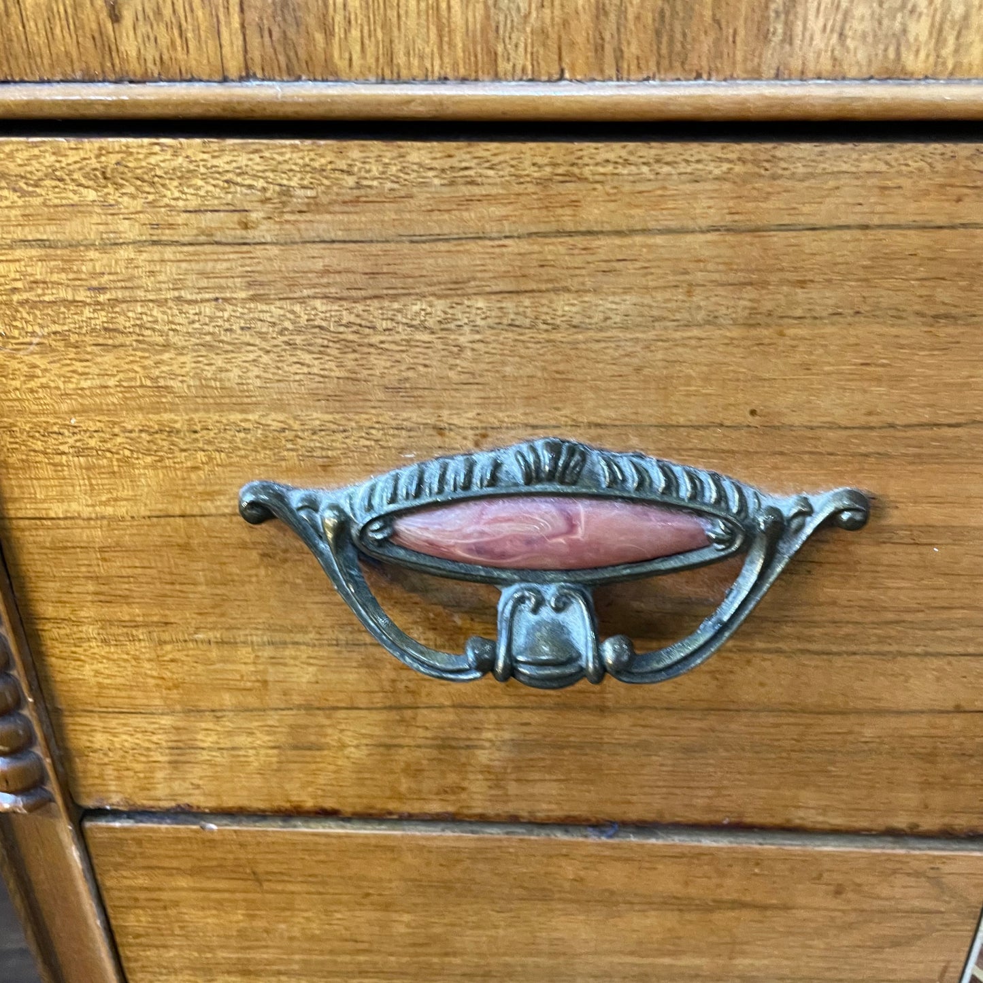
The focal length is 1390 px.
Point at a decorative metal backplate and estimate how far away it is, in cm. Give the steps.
Pixel: (554, 596)
Edges: (244, 517), (858, 527)
Apparent size = √((858 − 244)² + (527 − 517)²) = 614 px
Actual size ≈ 11.2 cm
Distance = focal length × actual size ÷ apparent size = 1390 × 11.2 ÷ 614 = 25.4 cm
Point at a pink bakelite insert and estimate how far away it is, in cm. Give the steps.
Pixel: (549, 531)
Edges: (395, 531), (705, 531)
Apparent size = 705 − 395 = 310 px
Actual size ≈ 5.6 cm
Distance = focal length × actual size ÷ apparent size = 1390 × 5.6 ÷ 310 = 25.1 cm
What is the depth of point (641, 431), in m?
0.250
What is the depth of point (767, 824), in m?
0.296
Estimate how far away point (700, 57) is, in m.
0.224
